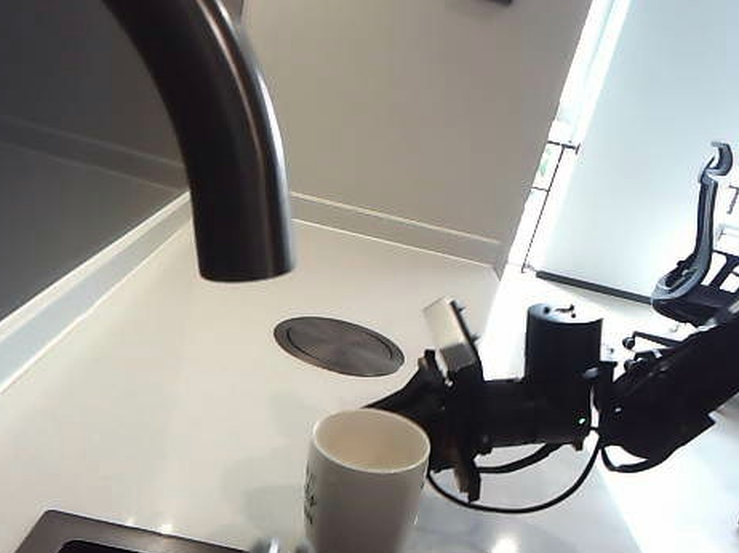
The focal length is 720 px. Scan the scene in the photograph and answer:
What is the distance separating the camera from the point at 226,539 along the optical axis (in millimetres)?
529

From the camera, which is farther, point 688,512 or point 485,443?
point 688,512

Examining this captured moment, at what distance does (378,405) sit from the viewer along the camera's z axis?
612 millimetres

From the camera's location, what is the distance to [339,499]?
495 millimetres

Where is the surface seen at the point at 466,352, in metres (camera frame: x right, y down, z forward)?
(0.075, 0.059, 0.566)

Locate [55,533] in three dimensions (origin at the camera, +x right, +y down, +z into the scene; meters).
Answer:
(-0.211, 0.173, 0.485)

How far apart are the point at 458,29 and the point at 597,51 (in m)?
3.160

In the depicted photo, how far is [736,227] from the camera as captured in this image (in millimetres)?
4109

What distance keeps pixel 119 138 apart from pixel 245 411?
14.53 inches

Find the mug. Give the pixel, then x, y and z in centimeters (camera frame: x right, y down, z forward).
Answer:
(362,491), at (-0.5, 14.6, 49.0)

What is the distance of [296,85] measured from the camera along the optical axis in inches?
54.02

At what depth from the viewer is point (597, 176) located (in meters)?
4.289

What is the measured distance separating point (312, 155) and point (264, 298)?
18.88 inches

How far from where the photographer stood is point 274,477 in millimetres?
617

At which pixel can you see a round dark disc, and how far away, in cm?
(338, 347), 90.1 cm

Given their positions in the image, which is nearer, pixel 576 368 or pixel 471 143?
pixel 576 368

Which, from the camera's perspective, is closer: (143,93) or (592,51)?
(143,93)

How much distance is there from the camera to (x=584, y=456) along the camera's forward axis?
78.8cm

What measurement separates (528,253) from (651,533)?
248.5 cm
